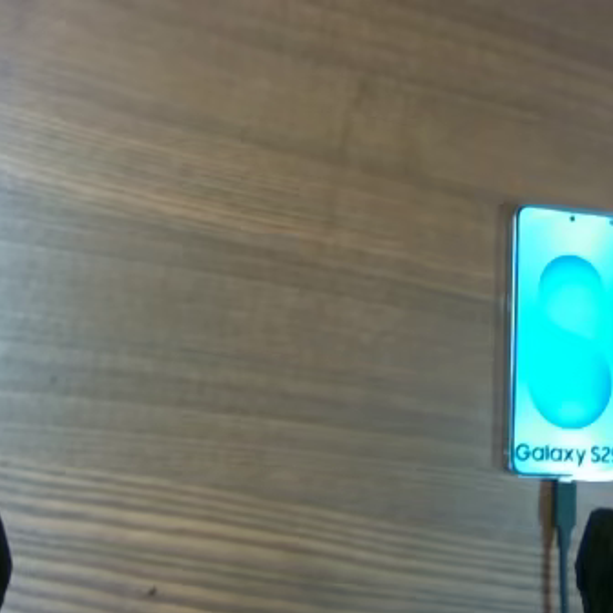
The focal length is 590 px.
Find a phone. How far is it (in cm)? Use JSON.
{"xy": [568, 243], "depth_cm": 32.6}
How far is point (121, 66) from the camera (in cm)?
28.7
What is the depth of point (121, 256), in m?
0.278
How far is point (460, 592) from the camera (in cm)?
30.2
